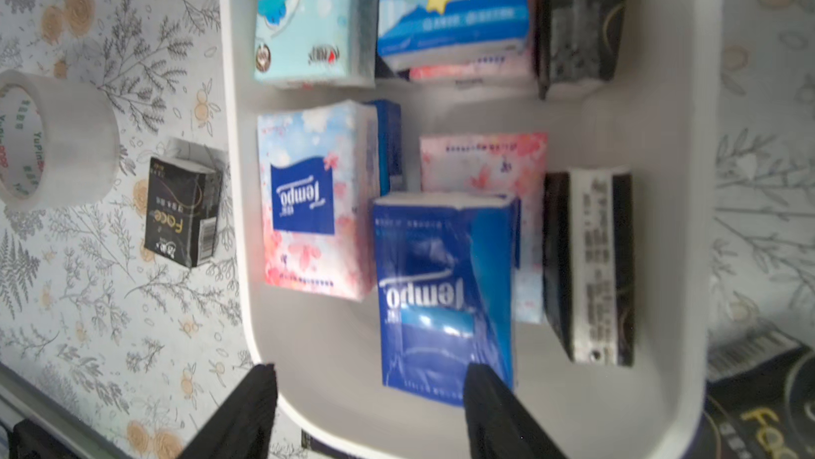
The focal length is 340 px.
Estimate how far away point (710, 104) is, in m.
0.087
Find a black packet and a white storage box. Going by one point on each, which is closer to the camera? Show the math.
Black packet: pixel (183, 184), depth ~ 22.0 cm
White storage box: pixel (329, 329), depth ~ 18.2 cm
Depths: 18.2 < 22.0
Closer: white storage box
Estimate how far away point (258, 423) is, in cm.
8.2
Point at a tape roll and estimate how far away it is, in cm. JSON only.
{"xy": [47, 120], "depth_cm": 23.5}
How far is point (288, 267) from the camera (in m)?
0.146
